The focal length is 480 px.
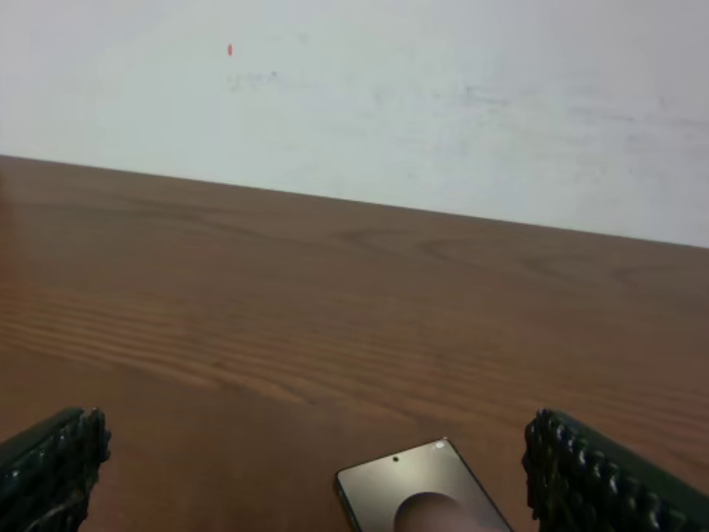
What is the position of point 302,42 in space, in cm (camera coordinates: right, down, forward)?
(-6.0, -25.1, 53.5)

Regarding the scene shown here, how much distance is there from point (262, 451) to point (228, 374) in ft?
0.230

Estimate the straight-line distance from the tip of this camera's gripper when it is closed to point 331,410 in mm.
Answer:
237

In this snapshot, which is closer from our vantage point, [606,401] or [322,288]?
[606,401]

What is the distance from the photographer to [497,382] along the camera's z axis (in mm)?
369

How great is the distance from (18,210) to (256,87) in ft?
0.994

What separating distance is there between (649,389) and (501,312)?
0.124 metres

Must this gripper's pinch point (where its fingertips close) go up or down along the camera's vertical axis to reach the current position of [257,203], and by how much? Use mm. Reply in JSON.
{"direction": "up", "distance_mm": 112}

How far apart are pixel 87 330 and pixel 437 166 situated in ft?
1.405

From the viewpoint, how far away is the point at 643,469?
2.92 inches

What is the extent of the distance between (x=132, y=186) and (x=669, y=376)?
597mm

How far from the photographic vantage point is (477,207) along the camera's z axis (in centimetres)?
62.3

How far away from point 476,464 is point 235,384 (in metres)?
0.165

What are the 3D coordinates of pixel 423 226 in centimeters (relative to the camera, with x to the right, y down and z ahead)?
(8.1, -4.7, 58.5)

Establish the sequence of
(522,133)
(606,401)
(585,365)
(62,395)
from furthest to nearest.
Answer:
(522,133), (585,365), (606,401), (62,395)

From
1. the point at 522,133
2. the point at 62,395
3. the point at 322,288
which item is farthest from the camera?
the point at 522,133

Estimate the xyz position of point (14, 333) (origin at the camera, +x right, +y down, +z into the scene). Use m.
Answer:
(-0.259, 0.051, 0.343)

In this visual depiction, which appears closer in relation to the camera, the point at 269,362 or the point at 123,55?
the point at 269,362

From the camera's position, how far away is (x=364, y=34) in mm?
528

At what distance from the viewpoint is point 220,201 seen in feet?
1.908

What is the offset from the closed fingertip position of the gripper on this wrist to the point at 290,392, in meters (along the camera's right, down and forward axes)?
(-0.037, 0.054, 0.237)

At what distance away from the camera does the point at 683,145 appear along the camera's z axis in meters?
0.571

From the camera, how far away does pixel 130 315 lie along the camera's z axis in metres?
0.379

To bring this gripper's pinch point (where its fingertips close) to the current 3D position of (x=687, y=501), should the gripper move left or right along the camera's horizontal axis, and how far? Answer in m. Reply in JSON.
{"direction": "right", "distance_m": 0.052}

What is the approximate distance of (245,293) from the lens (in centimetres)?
42.5

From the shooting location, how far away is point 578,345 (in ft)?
1.380
